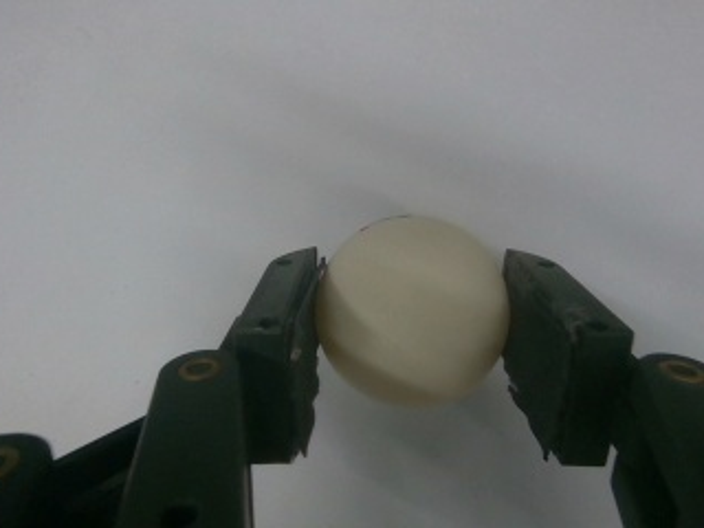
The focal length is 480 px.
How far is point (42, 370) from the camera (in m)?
0.145
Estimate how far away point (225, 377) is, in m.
0.067
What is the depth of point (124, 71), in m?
0.179
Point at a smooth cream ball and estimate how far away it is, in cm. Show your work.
Position in the image: (412, 302)
Edge pixels: (317, 311), (507, 311)
Size in pixels = 507 - 317 = 190 px
Real size ~ 3.6 cm
Depth = focal length * real size / size in pixels = 480 * 3.6 / 190 = 9.1 cm
